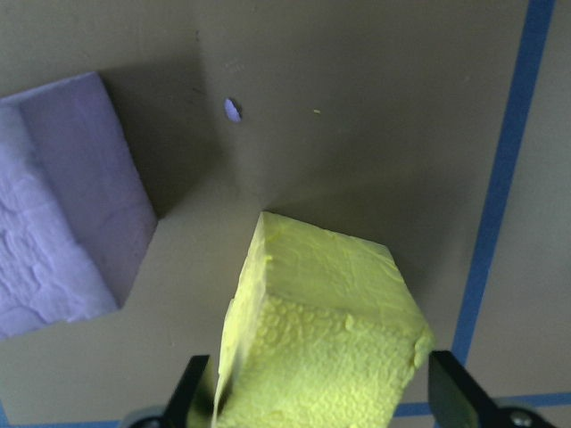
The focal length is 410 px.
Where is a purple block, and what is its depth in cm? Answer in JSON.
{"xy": [78, 220], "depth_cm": 11.0}
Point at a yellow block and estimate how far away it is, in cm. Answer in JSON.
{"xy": [327, 336], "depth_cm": 12.4}
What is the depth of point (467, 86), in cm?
15.9
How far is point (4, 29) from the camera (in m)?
0.139
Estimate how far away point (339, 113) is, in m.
0.160
